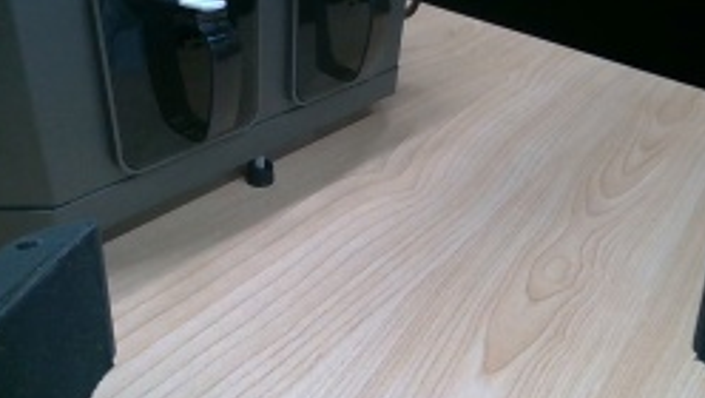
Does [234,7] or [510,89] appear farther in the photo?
[510,89]

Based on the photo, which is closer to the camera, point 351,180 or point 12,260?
point 12,260

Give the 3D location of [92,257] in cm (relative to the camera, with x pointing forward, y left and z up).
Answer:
(8.7, 3.7, -0.8)

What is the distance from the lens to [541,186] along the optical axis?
1.281 ft

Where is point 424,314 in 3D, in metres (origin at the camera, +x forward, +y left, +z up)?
(0.275, -0.032, -0.051)

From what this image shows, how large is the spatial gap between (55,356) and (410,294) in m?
0.22

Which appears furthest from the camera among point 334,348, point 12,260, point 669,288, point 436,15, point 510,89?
point 436,15

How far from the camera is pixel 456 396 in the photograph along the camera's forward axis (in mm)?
237

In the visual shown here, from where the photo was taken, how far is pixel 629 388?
25.3 cm

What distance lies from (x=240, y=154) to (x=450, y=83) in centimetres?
24.8

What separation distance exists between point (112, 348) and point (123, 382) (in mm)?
140

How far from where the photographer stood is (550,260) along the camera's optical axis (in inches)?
12.73

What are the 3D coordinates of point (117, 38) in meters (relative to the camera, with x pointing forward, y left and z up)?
(0.243, 0.094, 0.064)

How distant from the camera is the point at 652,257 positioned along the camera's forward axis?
338 millimetres

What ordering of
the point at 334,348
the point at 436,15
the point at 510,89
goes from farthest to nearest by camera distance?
the point at 436,15
the point at 510,89
the point at 334,348

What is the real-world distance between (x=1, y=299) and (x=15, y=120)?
18.5 centimetres

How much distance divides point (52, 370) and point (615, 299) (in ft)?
0.92

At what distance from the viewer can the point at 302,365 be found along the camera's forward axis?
239mm

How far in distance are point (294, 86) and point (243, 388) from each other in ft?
0.58

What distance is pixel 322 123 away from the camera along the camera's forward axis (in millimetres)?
380

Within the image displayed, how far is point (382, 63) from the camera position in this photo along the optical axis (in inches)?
15.71

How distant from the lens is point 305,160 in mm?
378

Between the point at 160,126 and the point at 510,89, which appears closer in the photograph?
the point at 160,126
